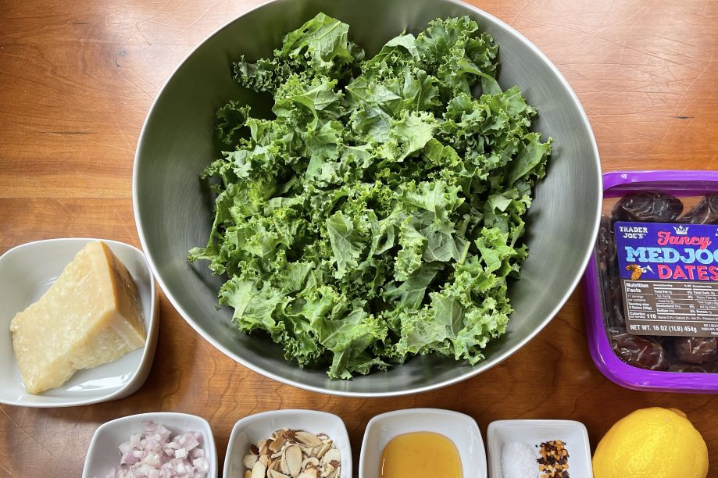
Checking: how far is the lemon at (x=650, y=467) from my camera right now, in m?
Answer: ~0.381 metres
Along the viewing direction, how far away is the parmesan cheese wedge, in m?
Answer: ~0.413 metres
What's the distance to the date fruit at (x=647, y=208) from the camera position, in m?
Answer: ~0.443 metres
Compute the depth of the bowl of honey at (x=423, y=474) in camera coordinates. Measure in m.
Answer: ~0.423 metres
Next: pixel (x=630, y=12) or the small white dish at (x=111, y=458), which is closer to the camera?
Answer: The small white dish at (x=111, y=458)
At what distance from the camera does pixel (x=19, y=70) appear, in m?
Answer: ~0.490 metres
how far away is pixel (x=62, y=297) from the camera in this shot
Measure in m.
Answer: ~0.420 metres
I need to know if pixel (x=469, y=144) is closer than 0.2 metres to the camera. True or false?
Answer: False
